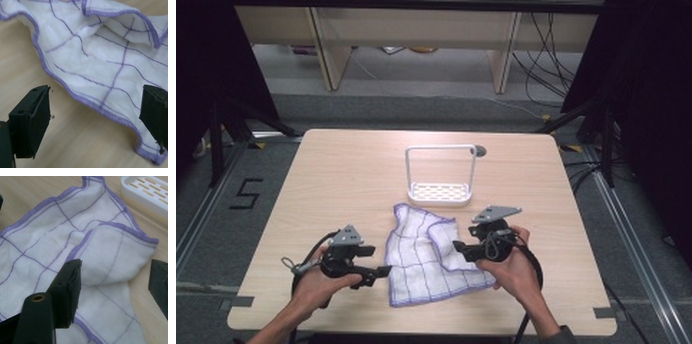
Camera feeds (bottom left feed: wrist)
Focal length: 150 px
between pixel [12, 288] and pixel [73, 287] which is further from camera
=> pixel [12, 288]
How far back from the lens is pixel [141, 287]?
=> approximately 18.0 cm
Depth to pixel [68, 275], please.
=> approximately 8.1 cm
